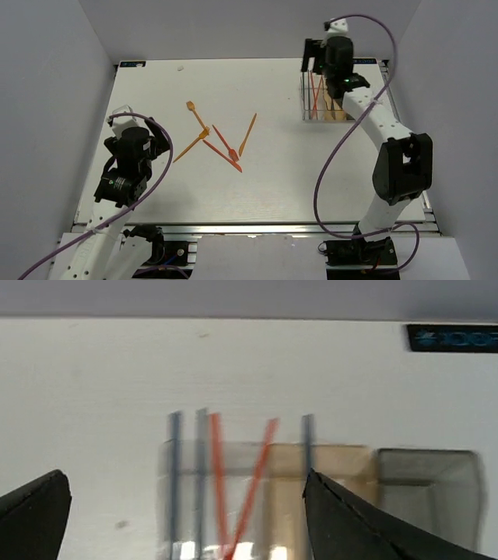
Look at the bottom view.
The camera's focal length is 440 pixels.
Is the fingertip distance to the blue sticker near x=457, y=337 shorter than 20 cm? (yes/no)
no
